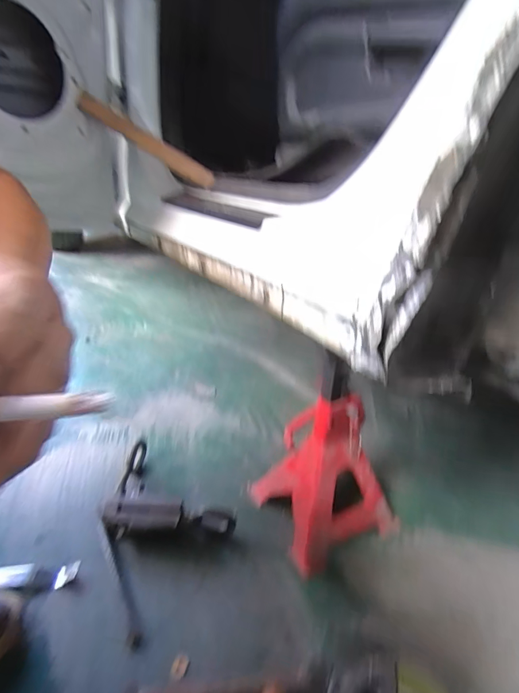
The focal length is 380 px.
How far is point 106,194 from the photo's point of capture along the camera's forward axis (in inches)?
40.53

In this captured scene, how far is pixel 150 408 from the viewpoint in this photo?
931mm

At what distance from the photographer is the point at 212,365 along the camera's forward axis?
111.2 cm

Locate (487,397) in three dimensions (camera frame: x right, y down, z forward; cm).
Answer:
(53.8, 12.1, 89.9)

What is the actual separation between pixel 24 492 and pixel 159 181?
27.46 inches

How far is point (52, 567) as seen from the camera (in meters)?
0.560

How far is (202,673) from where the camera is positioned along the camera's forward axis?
45.9 cm

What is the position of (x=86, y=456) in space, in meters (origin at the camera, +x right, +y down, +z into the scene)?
(-0.355, 0.225, 0.780)

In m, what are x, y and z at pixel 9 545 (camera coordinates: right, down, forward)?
(-0.389, 0.309, 0.592)

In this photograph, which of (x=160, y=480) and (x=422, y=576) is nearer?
(x=422, y=576)

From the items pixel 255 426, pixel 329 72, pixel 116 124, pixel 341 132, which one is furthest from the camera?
pixel 255 426

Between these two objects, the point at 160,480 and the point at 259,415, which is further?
the point at 259,415

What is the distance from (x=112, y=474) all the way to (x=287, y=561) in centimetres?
36.6

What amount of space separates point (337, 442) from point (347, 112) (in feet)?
1.653

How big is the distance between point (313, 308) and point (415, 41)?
0.403 m

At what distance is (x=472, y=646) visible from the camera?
19.38 inches

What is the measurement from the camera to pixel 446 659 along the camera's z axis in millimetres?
476

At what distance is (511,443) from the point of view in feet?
2.707

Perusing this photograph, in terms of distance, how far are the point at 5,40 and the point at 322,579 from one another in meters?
1.066

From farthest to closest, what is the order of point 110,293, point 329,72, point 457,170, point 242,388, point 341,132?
1. point 110,293
2. point 242,388
3. point 329,72
4. point 341,132
5. point 457,170

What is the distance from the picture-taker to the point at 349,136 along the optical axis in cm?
54.6

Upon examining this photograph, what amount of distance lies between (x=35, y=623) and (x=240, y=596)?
0.267 metres

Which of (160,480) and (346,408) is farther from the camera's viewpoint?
(160,480)
